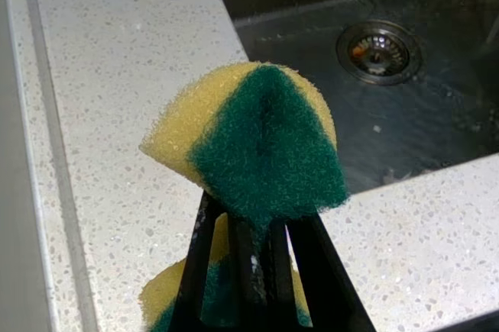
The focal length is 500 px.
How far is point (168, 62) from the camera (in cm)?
40.4
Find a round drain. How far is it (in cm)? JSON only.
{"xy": [378, 53], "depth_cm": 69.7}
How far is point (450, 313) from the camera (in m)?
0.295
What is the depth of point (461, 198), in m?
0.331
